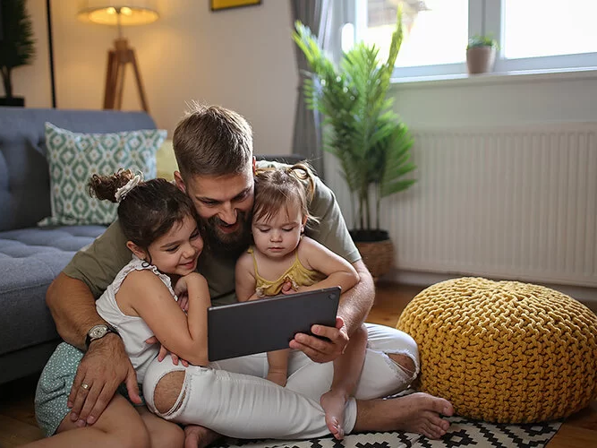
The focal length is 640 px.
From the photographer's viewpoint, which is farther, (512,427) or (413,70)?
(413,70)

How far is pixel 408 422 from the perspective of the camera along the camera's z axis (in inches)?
62.2

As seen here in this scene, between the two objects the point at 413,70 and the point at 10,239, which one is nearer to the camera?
the point at 10,239

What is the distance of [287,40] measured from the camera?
3449 millimetres

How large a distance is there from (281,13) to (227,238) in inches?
87.0

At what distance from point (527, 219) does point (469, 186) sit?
0.98 feet

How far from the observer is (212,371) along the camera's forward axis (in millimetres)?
1436

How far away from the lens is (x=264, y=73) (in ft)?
11.7

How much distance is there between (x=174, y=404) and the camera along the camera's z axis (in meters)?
1.40

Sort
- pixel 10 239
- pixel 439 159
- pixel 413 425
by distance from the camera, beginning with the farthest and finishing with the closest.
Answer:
1. pixel 439 159
2. pixel 10 239
3. pixel 413 425

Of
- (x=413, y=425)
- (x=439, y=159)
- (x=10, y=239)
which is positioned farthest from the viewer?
(x=439, y=159)

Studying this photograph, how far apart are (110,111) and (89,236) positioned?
1002 mm

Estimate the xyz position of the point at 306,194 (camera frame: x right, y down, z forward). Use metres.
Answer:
(0.02, -0.07, 1.60)

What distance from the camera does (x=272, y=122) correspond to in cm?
355

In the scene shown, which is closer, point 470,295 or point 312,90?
point 470,295

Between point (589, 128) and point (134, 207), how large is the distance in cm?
207

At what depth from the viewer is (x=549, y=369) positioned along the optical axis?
1.58 m

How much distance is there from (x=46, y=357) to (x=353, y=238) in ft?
5.48

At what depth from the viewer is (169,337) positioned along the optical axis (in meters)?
1.40

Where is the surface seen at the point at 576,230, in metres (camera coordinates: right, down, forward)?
(1.21, 0.03, 2.81)

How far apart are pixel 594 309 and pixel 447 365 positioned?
4.52ft

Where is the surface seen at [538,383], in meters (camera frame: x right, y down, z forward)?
(0.58, 0.39, 1.58)

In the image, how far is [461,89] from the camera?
3.07 meters
